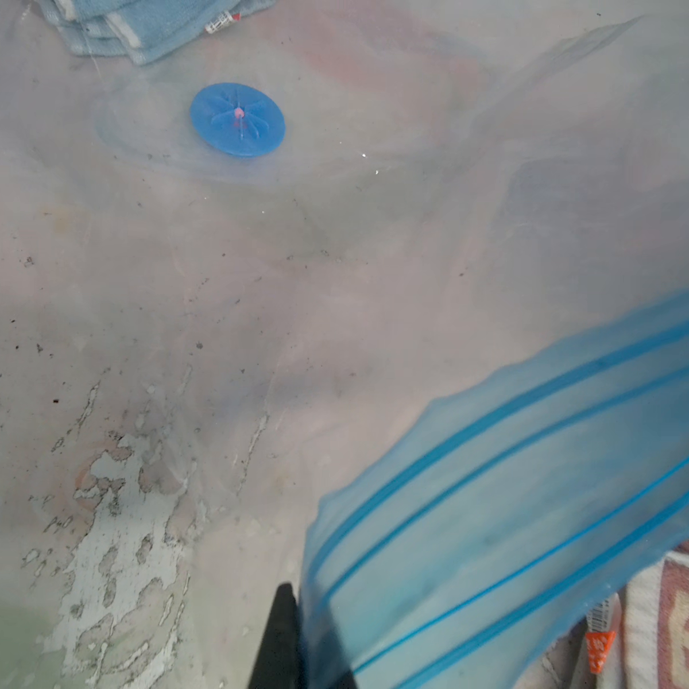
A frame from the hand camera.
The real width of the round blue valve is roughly 5 cm.
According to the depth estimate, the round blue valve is 23 cm from the camera.
